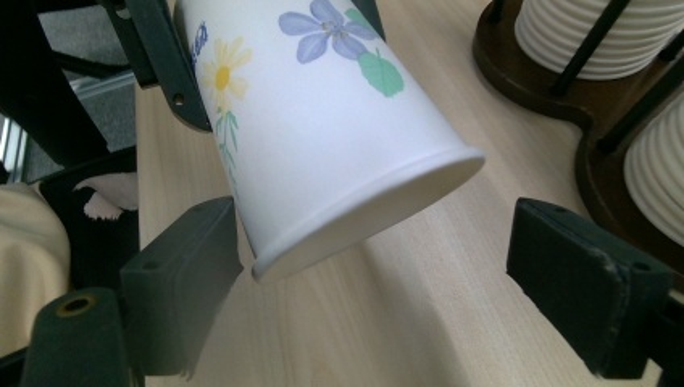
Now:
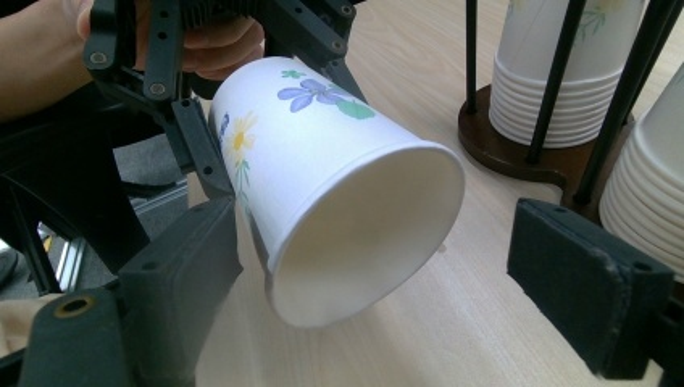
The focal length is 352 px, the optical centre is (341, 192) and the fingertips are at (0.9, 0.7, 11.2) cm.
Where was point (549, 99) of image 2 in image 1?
[604, 22]
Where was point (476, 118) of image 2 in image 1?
[499, 29]
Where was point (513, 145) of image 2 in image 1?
[539, 70]
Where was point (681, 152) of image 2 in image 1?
out of view
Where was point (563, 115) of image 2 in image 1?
[614, 39]
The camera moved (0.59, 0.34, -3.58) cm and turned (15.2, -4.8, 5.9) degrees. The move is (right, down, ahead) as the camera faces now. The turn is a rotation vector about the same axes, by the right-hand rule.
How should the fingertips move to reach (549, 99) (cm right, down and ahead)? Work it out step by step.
In image 1: (604, 22)
Lens distortion: small
Corrected for the turn = (604, 22) rotated by (-15.2, 4.8, -5.9) degrees = (610, 94)
Disparity in x = 610 - 549 = 61 px
Pixels from centre = 610 - 341 = 269 px
Depth = (focal length × move right - pixels from centre × move ahead) / disparity = (352 × 0.59 - 269 × (-3.58)) / 61 = (207.68 - (-963.02)) / 61 = 1170.7 / 61 = 19.2 cm
Right of the camera ≈ 11.5 cm
Down from the camera ≈ -5.2 cm
From the fingertips = (right, down, depth) - fingertips = (11.5, -5.2, 19.2) - (0.9, 0.7, 11.2) = (10.6, -5.9, 8.0) cm
Is that point where the fingertips would close? no
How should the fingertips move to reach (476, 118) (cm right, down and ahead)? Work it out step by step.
In image 1: (499, 29)
Lens distortion: small
Corrected for the turn = (499, 29) rotated by (-15.2, 4.8, -5.9) degrees = (508, 113)
Disparity in x = 508 - 476 = 32 px
Pixels from centre = 508 - 341 = 167 px
Depth = (focal length × move right - pixels from centre × move ahead) / disparity = (352 × 0.59 - 167 × (-3.58)) / 32 = (207.68 - (-597.86)) / 32 = 805.54 / 32 = 25.2 cm
Right of the camera = (x - centre x) × depth / focal length = (476 - 341) × 25.2 / 352 = 9.7 cm
Down from the camera = (y - centre y) × depth / focal length = (118 - 192) × 25.2 / 352 = -5.3 cm
From the fingertips = (right, down, depth) - fingertips = (9.7, -5.3, 25.2) - (0.9, 0.7, 11.2) = (8.8, -6.0, 14.0) cm
Is that point where the fingertips would close? no
